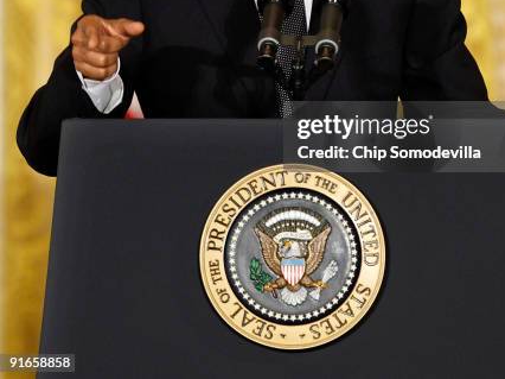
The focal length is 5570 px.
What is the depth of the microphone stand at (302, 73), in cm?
687.4
